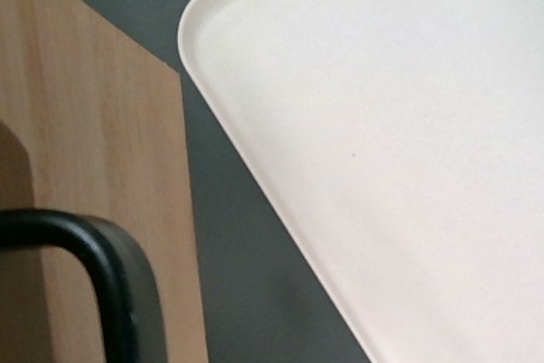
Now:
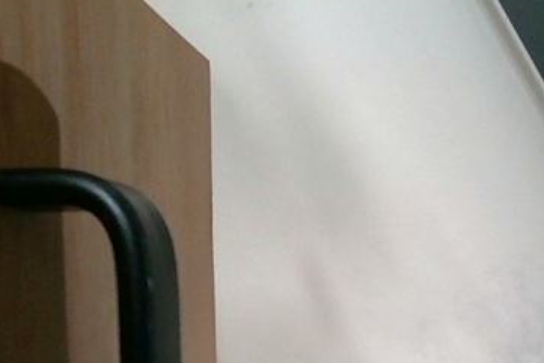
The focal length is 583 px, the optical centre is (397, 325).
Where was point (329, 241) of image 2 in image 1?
[497, 235]
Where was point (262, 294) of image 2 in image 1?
[430, 292]
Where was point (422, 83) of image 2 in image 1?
out of view
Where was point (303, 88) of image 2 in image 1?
[462, 81]
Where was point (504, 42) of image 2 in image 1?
out of view
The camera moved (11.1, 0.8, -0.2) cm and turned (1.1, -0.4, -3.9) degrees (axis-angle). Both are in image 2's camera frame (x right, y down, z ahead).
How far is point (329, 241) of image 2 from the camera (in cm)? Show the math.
Same point in image 1: (497, 235)
Lens distortion: small
Without the rotation = (497, 235) rotated by (-1.1, 0.4, 3.9) degrees = (506, 253)
Parallax in x = 506 - 329 = 177 px
Pixels from centre = 506 - 397 = 109 px
Depth = (focal length * move right - pixels from centre * move ahead) / parallax = (583 * 11.1 - 109 * (-0.2)) / 177 = (6471.3 - (-21.8)) / 177 = 6493.1 / 177 = 36.7 cm
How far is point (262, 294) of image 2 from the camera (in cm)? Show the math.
Same point in image 1: (430, 292)
Lens distortion: small
Without the rotation = (430, 292) rotated by (-1.1, 0.4, 3.9) degrees = (436, 306)
Parallax in x = 436 - 262 = 174 px
Pixels from centre = 436 - 397 = 39 px
Depth = (focal length * move right - pixels from centre * move ahead) / parallax = (583 * 11.1 - 39 * (-0.2)) / 174 = (6471.3 - (-7.8)) / 174 = 6479.1 / 174 = 37.2 cm
